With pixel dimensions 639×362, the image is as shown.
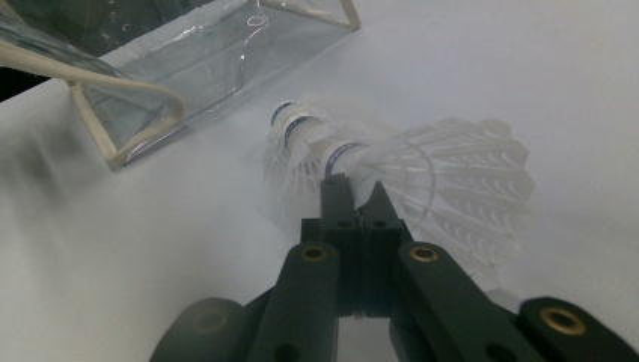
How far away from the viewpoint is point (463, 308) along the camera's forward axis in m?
0.054

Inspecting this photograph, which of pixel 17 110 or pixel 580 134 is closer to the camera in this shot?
pixel 580 134

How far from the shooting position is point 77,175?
0.819 ft

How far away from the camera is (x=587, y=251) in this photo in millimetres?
129

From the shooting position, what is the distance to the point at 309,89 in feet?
0.845

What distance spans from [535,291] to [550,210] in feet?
0.134

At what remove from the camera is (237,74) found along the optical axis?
301mm

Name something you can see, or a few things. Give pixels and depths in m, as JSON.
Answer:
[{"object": "shuttlecocks", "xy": [422, 172], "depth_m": 0.143}, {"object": "cork bases", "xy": [291, 122], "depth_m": 0.185}]

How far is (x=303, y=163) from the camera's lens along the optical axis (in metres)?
0.169

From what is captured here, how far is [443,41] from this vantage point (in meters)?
0.259

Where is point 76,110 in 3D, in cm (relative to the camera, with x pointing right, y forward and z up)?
(-24.6, 32.8, 7.0)

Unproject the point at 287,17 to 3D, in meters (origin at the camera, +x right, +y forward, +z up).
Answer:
(-0.036, 0.365, 0.182)

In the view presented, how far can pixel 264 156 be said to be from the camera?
8.30 inches

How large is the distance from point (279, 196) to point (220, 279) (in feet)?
0.177

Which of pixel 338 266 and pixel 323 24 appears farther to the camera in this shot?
pixel 323 24

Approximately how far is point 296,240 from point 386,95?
125 millimetres

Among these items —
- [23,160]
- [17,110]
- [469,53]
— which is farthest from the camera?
[17,110]

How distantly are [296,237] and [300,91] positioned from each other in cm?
13.6
